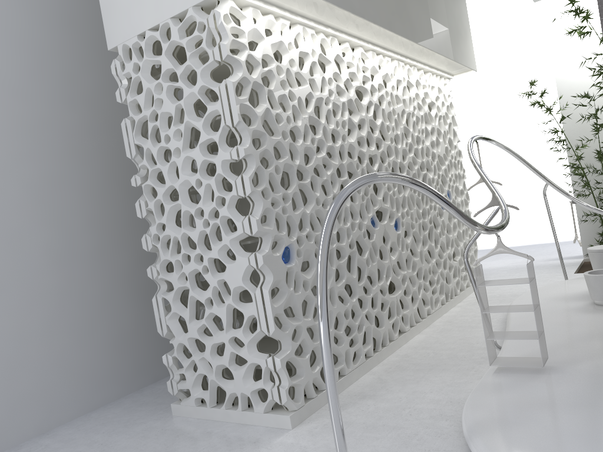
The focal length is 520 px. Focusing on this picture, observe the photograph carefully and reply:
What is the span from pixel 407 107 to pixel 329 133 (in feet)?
6.59

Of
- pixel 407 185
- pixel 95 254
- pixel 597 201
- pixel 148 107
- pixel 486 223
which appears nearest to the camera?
pixel 407 185

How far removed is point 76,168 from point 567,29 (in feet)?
25.0

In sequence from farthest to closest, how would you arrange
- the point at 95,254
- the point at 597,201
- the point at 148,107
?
the point at 597,201 > the point at 95,254 > the point at 148,107

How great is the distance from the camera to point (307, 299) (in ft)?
13.5

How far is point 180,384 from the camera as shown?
4.32 metres

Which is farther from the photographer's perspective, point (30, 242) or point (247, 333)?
point (30, 242)

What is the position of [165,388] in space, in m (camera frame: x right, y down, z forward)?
(-1.37, 1.63, 5.26)

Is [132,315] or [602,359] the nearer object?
[602,359]

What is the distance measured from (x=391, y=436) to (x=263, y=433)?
3.09 ft

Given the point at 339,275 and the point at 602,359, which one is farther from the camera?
the point at 339,275

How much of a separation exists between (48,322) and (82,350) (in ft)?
1.42

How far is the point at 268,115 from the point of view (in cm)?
399

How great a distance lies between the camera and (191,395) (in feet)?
13.9

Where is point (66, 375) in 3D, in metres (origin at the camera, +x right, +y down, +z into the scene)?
(-2.14, 1.36, 4.75)

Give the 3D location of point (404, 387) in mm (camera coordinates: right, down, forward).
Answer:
(822, 1286, 4154)

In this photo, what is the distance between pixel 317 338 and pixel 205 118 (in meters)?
1.90

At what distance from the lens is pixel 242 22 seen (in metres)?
3.89

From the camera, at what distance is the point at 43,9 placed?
5025 mm

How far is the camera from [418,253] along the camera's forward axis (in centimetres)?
598

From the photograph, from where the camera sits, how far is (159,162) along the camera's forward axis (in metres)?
4.16

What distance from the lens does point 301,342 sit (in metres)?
3.98

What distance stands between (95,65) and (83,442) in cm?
365
